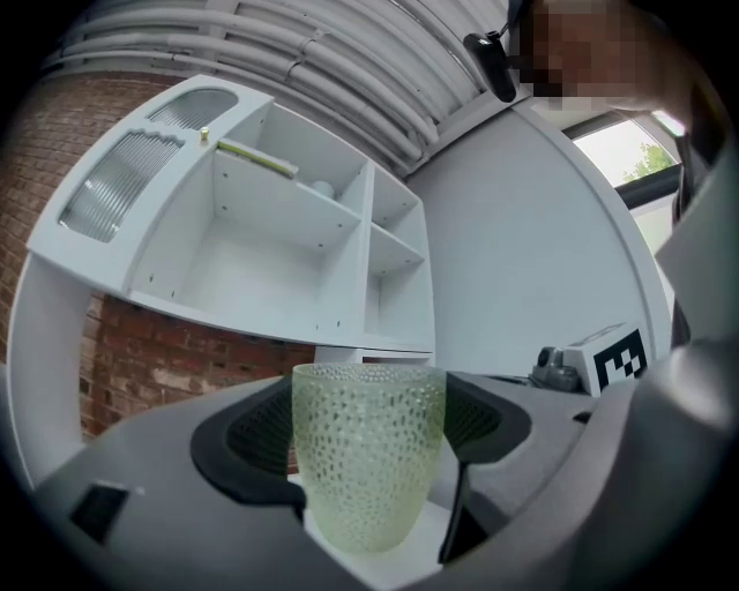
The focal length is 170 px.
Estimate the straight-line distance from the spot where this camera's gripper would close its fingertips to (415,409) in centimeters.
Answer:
5.6

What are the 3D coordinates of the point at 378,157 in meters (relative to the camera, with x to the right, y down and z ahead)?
(0.066, -1.058, 1.145)

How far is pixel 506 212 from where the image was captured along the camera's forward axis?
0.693 m

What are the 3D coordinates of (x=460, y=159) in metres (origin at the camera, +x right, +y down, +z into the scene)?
(0.645, -0.961, 0.980)

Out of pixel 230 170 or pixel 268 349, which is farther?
pixel 268 349

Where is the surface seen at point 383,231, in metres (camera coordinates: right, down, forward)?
(0.041, -0.180, 0.483)

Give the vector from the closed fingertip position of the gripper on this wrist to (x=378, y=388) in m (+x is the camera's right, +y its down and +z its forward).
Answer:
(-0.005, -0.021, -0.054)

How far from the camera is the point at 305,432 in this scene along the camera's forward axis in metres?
0.057

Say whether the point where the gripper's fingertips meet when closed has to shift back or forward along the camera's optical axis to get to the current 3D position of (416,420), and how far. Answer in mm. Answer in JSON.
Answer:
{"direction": "back", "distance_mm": 55}

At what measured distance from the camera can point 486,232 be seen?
0.764 metres

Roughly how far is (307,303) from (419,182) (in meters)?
1.329

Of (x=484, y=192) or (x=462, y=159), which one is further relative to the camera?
(x=462, y=159)

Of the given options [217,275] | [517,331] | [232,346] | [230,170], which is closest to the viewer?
[230,170]

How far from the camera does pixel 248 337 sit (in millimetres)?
463

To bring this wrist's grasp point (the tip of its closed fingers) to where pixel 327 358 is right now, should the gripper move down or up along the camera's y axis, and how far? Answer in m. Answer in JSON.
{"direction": "down", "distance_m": 0.114}

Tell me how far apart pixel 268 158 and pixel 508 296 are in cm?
92.0

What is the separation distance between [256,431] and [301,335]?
0.250 meters

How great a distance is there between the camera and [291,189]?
34.5 centimetres

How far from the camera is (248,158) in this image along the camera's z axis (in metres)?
0.265

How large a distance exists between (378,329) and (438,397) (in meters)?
0.649

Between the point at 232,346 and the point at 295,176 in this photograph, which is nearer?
the point at 295,176

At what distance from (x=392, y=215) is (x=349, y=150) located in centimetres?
36.0

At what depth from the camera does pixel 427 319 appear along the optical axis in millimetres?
541

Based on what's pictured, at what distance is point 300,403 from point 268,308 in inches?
19.22

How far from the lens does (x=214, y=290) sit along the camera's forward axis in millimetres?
380

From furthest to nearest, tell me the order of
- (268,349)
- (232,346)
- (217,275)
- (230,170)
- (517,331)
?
(517,331) > (268,349) > (232,346) > (217,275) > (230,170)

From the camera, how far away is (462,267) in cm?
83.6
